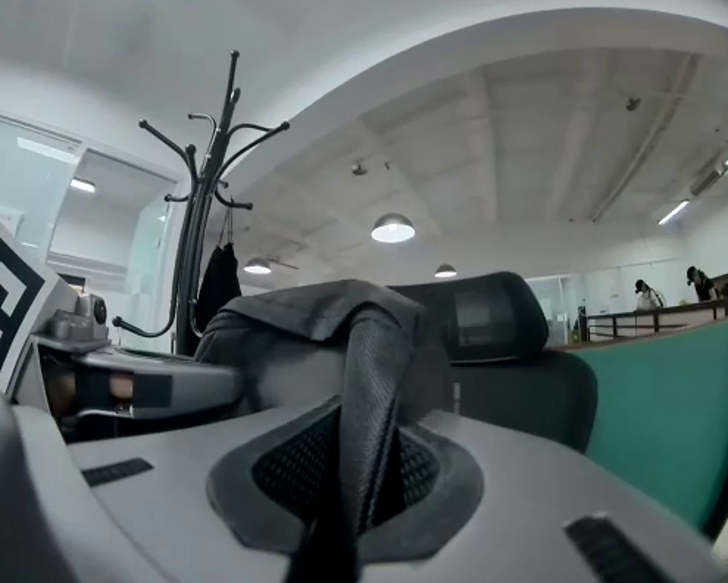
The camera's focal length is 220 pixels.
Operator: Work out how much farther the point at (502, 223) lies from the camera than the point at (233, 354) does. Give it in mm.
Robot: 4448
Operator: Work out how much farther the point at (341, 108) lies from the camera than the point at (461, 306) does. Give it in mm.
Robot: 526
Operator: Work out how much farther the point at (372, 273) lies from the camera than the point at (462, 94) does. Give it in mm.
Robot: 4002
